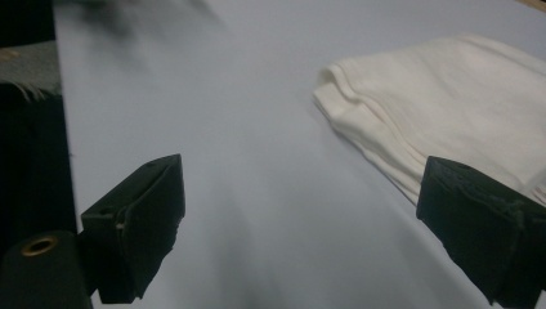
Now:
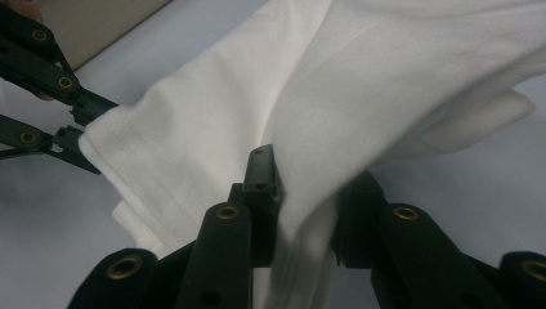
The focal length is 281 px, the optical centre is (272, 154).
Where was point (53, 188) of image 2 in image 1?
[170, 41]
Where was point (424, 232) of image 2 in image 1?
on the gripper
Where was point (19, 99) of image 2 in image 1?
out of view
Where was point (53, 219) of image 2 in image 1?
[170, 58]
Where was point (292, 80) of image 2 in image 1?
out of view
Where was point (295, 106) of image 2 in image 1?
out of view
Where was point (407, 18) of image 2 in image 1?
out of view
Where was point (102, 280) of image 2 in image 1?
on the gripper
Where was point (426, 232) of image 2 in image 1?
on the gripper
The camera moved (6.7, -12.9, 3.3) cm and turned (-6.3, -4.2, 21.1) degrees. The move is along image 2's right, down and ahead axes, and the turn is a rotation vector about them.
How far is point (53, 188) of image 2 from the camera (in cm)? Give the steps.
Same point in image 1: (170, 41)
Lens distortion: small
Corrected for the turn = (170, 41) rotated by (6.3, 4.2, -21.1) degrees = (149, 50)
Parallax in y = 50 − 188 = -138 px
Pixels from centre = 50 − 154 = -104 px
Depth = (focal length × move down − pixels from centre × move ahead) ÷ parallax = (281 × (-12.9) − (-104) × 3.3) ÷ (-138) = (-3624.9 − (-343.2)) ÷ (-138) = -3281.7 ÷ (-138) = 23.8 cm
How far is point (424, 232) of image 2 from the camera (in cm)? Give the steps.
Same point in image 1: it moves with the camera, so can't triangulate
Depth ≈ 6.3 cm
